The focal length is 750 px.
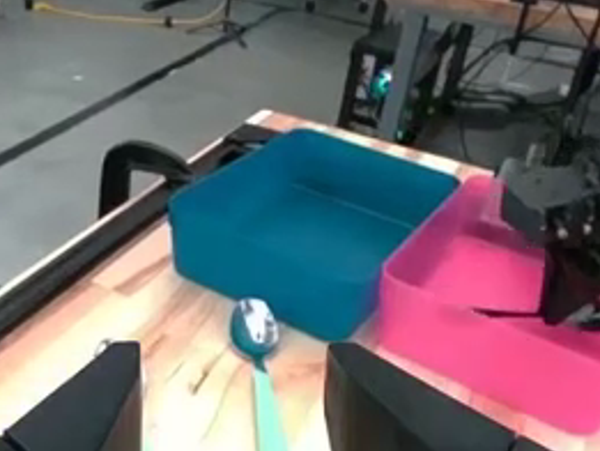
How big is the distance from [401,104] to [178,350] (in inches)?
68.18

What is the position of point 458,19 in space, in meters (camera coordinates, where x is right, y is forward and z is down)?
(0.381, 1.956, -0.509)

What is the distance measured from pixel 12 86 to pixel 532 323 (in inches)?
117.24

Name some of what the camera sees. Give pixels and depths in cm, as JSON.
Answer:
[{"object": "pink bin", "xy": [504, 330], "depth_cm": 52.5}]

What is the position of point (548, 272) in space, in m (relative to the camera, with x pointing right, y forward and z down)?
(0.196, 0.645, 0.039)

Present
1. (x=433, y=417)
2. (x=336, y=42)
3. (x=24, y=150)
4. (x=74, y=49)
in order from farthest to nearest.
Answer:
(x=336, y=42) → (x=74, y=49) → (x=24, y=150) → (x=433, y=417)

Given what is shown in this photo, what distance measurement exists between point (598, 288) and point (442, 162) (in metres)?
0.36

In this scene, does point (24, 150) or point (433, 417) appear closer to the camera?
point (433, 417)

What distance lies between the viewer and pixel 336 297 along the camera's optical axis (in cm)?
59.4

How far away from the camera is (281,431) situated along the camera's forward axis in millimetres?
495

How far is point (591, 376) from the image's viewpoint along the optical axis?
1.694 ft

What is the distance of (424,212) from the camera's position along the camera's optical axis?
2.607 ft

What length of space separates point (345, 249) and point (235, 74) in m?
3.09

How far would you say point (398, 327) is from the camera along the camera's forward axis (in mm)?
562

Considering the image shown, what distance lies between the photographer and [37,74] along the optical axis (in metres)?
3.34

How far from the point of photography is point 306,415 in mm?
525

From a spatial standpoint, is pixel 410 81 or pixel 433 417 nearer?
pixel 433 417

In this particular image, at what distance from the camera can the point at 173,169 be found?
0.76 metres
